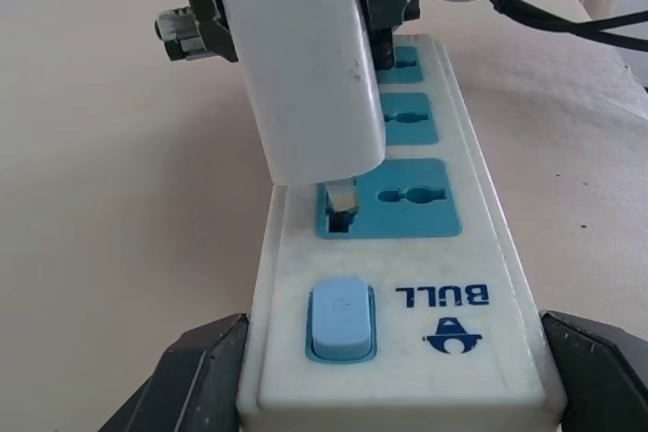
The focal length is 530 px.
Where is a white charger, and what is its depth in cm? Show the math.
Position in the image: (311, 72)
Edge pixels: (246, 84), (369, 51)
Size in pixels = √((369 − 246)² + (84 − 51)²) = 127 px
Real size ≈ 2.3 cm
Depth = focal length × real size / size in pixels = 530 × 2.3 / 127 = 9.6 cm
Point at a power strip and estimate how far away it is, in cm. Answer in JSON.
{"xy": [394, 326], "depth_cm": 10.0}
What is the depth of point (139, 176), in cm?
18.8
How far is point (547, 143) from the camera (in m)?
0.20
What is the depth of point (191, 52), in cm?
14.1
